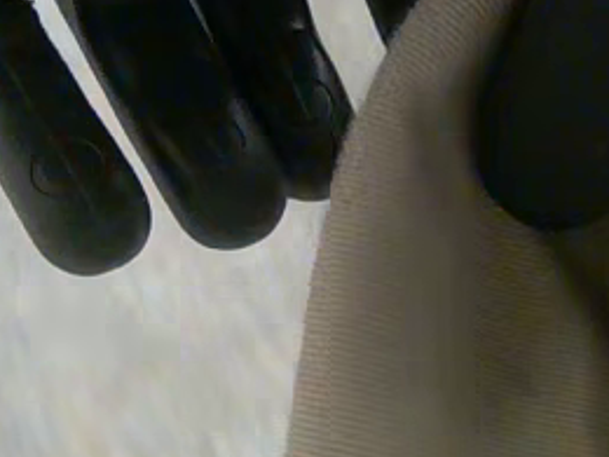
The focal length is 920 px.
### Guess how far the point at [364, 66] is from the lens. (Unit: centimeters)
62.7 cm or so.

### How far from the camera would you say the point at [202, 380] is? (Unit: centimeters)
Around 58.6 cm.

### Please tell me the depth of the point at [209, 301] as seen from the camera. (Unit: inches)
That's 23.3 in.

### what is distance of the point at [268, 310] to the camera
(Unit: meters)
0.597 m, roughly.

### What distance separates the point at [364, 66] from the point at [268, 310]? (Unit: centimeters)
About 17.8 cm.

